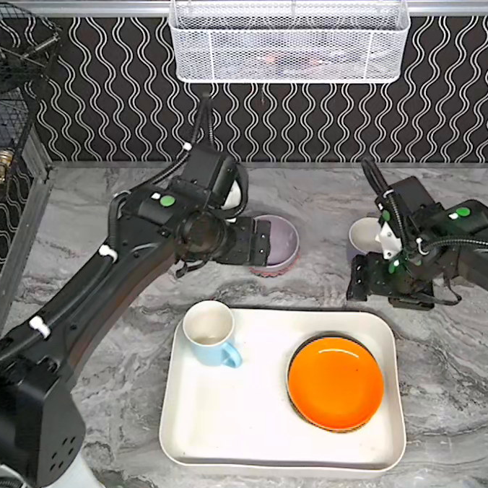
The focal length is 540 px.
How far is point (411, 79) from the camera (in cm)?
110.1
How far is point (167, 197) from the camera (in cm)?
58.7
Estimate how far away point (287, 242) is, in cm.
101.4
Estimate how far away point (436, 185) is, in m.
1.189
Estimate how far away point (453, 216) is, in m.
0.620
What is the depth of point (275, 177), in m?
1.204
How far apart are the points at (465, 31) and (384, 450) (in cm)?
76.3
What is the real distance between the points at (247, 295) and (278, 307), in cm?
6.2
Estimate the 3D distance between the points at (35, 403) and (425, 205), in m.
0.491
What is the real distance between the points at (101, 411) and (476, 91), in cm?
94.1
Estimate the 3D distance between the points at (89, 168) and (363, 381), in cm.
77.1
